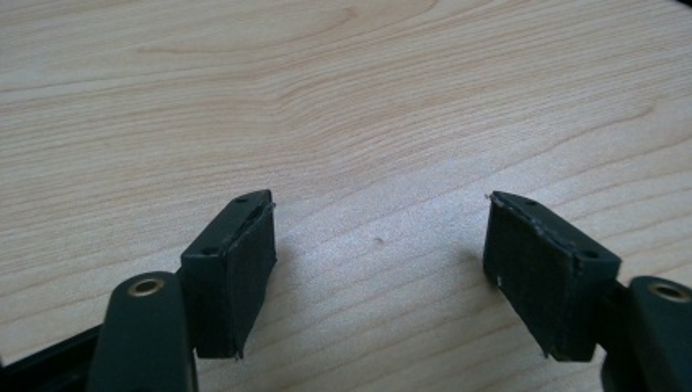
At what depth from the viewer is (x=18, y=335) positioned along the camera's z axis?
0.317ft

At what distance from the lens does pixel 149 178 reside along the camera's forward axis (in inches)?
4.78

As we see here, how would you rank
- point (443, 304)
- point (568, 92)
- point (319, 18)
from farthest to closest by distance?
point (319, 18) > point (568, 92) > point (443, 304)

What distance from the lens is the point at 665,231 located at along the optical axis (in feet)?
0.36

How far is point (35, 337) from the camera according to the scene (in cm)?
9.6

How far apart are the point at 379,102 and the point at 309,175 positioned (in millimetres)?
43

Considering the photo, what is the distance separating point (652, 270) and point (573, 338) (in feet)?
0.20

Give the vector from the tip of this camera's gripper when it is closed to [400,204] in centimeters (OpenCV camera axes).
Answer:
(0.8, -0.5, 0.3)

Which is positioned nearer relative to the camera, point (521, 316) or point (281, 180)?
point (521, 316)

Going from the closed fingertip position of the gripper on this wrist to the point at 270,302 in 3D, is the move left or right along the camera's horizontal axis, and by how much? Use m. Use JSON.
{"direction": "left", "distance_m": 0.031}

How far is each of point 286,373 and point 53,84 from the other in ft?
0.49

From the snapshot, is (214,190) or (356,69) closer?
(214,190)

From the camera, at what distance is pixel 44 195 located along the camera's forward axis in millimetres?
118

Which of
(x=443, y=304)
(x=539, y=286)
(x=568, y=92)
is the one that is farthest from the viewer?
(x=568, y=92)

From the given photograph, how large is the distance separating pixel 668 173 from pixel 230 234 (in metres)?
0.14

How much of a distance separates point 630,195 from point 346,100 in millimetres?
104

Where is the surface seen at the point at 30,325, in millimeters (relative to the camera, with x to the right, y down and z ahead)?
(-88, 36, 98)

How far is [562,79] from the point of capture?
0.14m

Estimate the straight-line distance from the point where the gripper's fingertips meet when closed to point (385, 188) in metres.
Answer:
0.01

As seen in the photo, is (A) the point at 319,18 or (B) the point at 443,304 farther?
(A) the point at 319,18

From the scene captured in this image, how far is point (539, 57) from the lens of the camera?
15.1 centimetres

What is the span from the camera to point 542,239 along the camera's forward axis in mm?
70

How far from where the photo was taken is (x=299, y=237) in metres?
0.11

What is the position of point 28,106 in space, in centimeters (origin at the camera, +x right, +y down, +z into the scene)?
(-12.5, -3.5, 13.8)

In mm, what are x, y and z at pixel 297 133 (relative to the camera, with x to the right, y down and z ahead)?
(-18, -23, 131)

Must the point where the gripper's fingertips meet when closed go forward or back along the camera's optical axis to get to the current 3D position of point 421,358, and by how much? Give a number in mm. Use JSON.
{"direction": "back", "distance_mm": 20}

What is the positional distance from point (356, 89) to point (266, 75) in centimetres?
3.8
